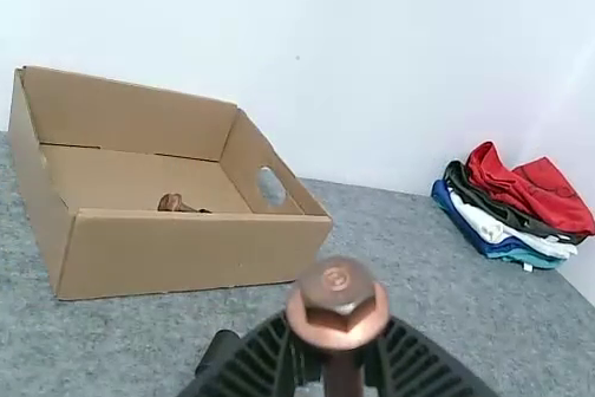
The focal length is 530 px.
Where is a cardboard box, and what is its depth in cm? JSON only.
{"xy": [171, 252], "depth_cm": 35.0}
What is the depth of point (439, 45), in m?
0.616
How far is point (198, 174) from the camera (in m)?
0.520
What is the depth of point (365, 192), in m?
0.685
